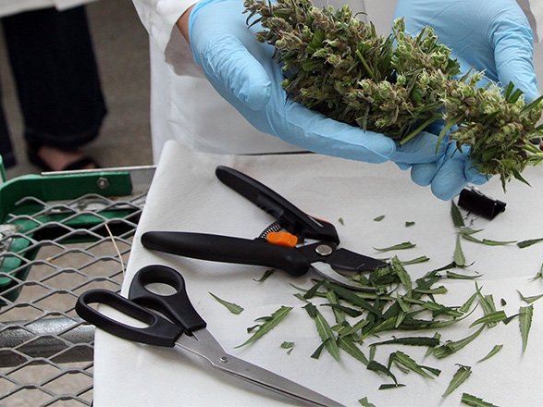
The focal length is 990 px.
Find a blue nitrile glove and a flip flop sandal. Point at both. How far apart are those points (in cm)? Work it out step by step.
Blue nitrile glove: pixel (467, 30), depth ≈ 79.7 cm
Flip flop sandal: pixel (67, 168), depth ≈ 161.9 cm
Offset in the image plane ≈ 62.6 cm
Depth offset = 161.9 - 79.7 = 82.2 cm
Straight-line distance = √(offset in the image plane² + depth offset²) = √(62.6² + 82.2²) = 103.3 cm
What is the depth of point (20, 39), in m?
1.544
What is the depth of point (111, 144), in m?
1.832
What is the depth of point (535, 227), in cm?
78.7
